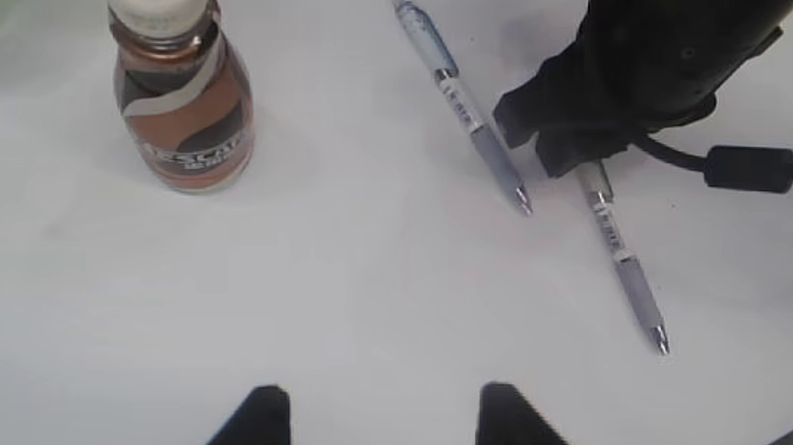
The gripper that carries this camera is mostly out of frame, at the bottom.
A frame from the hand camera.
lateral and vertical end effector move to the bottle at (181, 83): Left: 7.5 centimeters, then up: 3.1 centimeters
gripper tip distance to the blue pen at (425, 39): 33.1 centimeters
tool tip to the bottle at (181, 83) along axis: 17.9 centimeters
